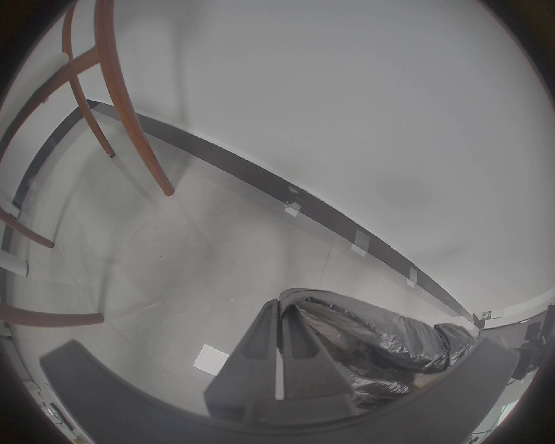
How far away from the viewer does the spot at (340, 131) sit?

209 millimeters, roughly.

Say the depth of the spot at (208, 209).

Somewhere near 387 millimeters.

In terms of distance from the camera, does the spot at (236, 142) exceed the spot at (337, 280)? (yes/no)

no

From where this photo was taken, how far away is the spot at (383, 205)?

286 millimeters or so.

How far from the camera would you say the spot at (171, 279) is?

297 millimeters or so.

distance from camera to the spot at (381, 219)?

Depth: 321 millimeters.

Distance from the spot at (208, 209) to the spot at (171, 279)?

That's roughly 204 millimeters.

